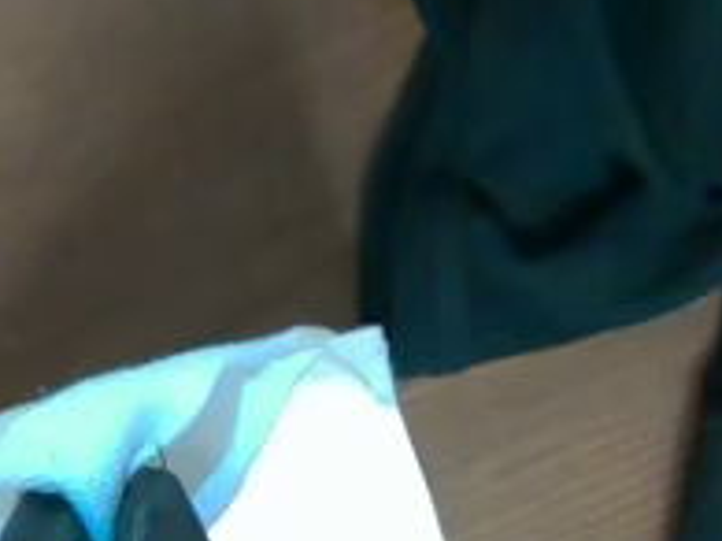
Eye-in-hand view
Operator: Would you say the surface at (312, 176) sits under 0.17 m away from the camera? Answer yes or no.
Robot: No
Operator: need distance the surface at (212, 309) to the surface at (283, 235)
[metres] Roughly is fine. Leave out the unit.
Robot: 0.03
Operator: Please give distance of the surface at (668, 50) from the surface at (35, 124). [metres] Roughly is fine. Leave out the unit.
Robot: 0.21
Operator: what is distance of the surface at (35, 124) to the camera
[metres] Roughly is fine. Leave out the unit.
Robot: 0.41
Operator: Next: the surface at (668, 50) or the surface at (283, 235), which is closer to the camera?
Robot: surface at (668, 50)
